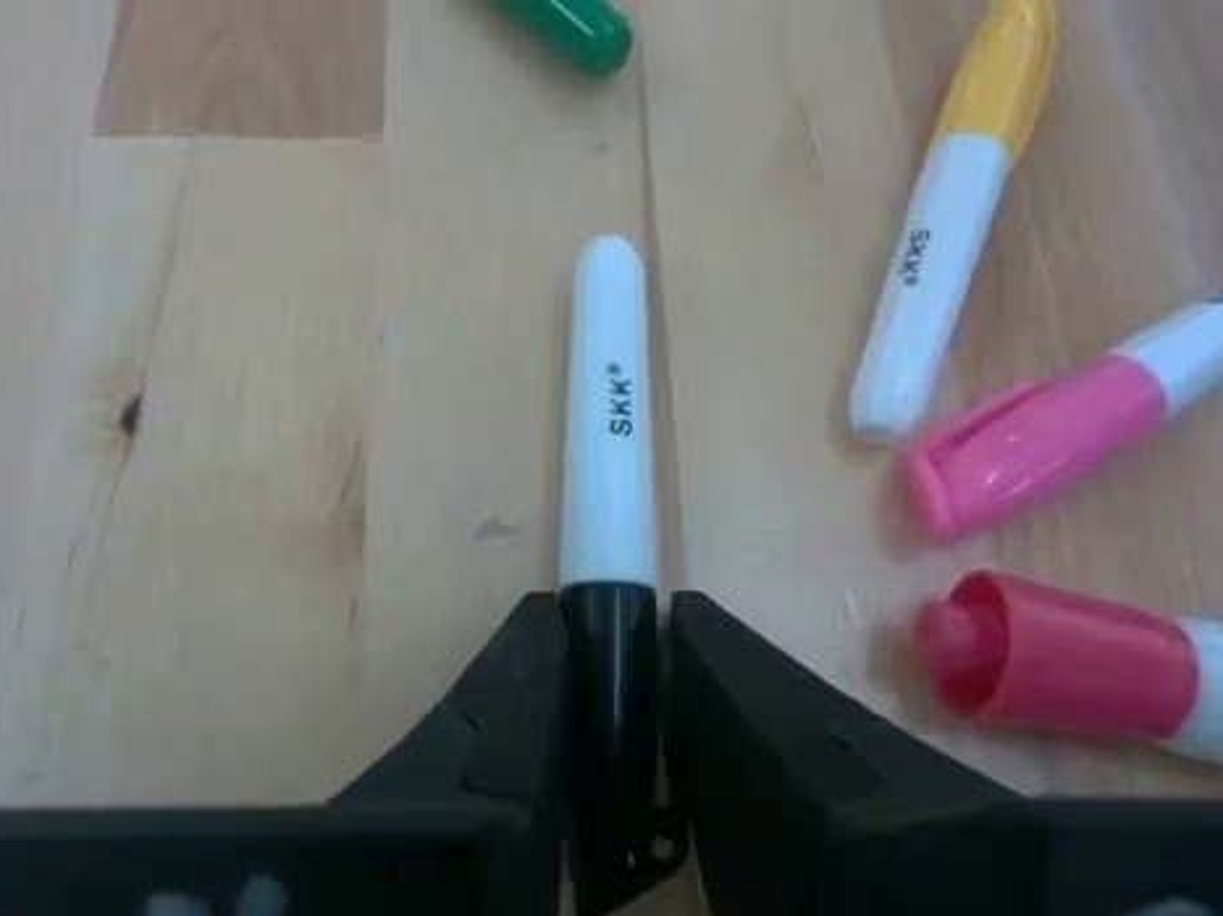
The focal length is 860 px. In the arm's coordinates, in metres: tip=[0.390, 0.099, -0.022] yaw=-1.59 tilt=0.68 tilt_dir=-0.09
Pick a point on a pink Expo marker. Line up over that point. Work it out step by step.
Pink Expo marker: pixel (1051, 660)
Where the gripper would land: (616, 624)
Gap right in the picture ≈ 0.043 m
Gap up in the picture ≈ -0.006 m
Picture right, in the arm's axes = (cos(yaw), sin(yaw)) = (cos(-1.59), sin(-1.59)) = (-0.019, -1.000)
Picture up, in the arm's axes = (-sin(yaw), cos(yaw)) = (1.000, -0.019)
Move = gap right × picture right + gap up × picture up = 0.043 × (-0.019, -1.000) + (-0.006) × (1.000, -0.019) = (-0.007, -0.043) m
Target = tip + move = (0.390, 0.099) + (-0.007, -0.043) = (0.383, 0.056) m
Distance to move = √((-0.007)² + (-0.043)²) = 0.044 m
Already lined up (within 0.02 m)? 0.044 ≥ 0.02, so no
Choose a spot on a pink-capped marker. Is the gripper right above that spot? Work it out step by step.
Pink-capped marker: pixel (1040, 437)
Where the gripper would land: (616, 624)
Gap right in the picture ≈ 0.051 m
Gap up in the picture ≈ 0.022 m
Picture right, in the arm's axes = (cos(yaw), sin(yaw)) = (cos(-1.59), sin(-1.59)) = (-0.019, -1.000)
Picture up, in the arm's axes = (-sin(yaw), cos(yaw)) = (1.000, -0.019)
Move = gap right × picture right + gap up × picture up = 0.051 × (-0.019, -1.000) + 0.022 × (1.000, -0.019) = (0.021, -0.051) m
Target = tip + move = (0.390, 0.099) + (0.021, -0.051) = (0.411, 0.048) m
Distance to move = √(0.021² + (-0.051)²) = 0.055 m
Lined up (within 0.02 m)? 0.055 ≥ 0.02, so no
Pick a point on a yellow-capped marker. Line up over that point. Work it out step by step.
Yellow-capped marker: pixel (993, 103)
Where the gripper would land: (616, 624)
Gap right in the picture ≈ 0.052 m
Gap up in the picture ≈ 0.071 m
Picture right, in the arm's axes = (cos(yaw), sin(yaw)) = (cos(-1.59), sin(-1.59)) = (-0.019, -1.000)
Picture up, in the arm's axes = (-sin(yaw), cos(yaw)) = (1.000, -0.019)
Move = gap right × picture right + gap up × picture up = 0.052 × (-0.019, -1.000) + 0.071 × (1.000, -0.019) = (0.070, -0.053) m
Target = tip + move = (0.390, 0.099) + (0.070, -0.053) = (0.460, 0.046) m
Distance to move = √(0.070² + (-0.053)²) = 0.088 m
Already lined up (within 0.02 m)? 0.088 ≥ 0.02, so no
